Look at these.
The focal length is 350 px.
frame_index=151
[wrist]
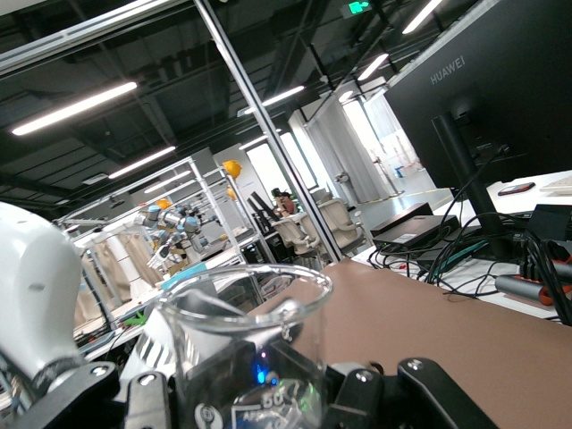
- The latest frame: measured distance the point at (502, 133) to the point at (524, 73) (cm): 12.6
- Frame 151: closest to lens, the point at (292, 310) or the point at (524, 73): point at (292, 310)
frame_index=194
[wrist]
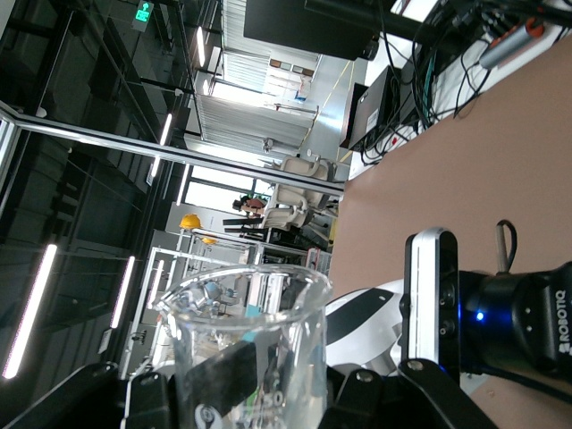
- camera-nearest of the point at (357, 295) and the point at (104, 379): point at (104, 379)
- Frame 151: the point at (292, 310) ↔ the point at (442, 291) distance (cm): 69.6
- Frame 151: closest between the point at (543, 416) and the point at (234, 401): point at (234, 401)
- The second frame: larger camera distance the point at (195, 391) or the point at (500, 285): point at (500, 285)
